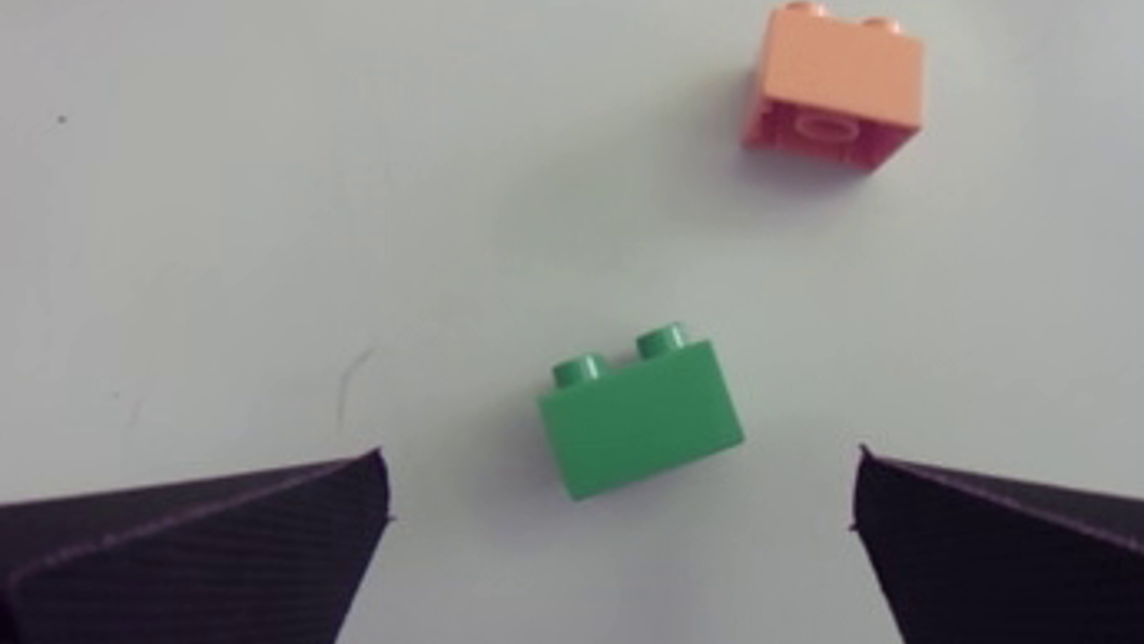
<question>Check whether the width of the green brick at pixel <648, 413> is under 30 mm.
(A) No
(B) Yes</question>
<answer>(B) Yes</answer>
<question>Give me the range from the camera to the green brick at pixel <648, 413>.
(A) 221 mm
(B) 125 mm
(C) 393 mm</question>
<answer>(B) 125 mm</answer>
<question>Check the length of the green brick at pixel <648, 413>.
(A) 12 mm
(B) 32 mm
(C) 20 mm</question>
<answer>(B) 32 mm</answer>
